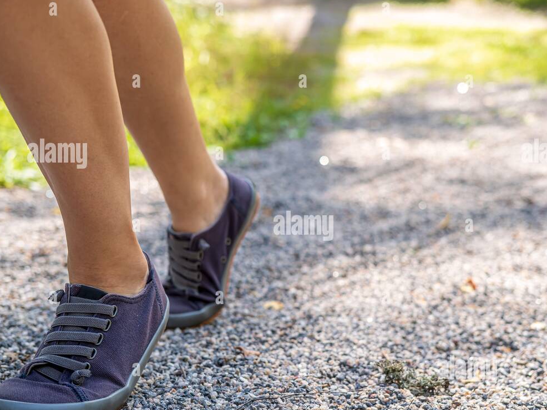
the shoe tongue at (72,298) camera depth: 94.3cm
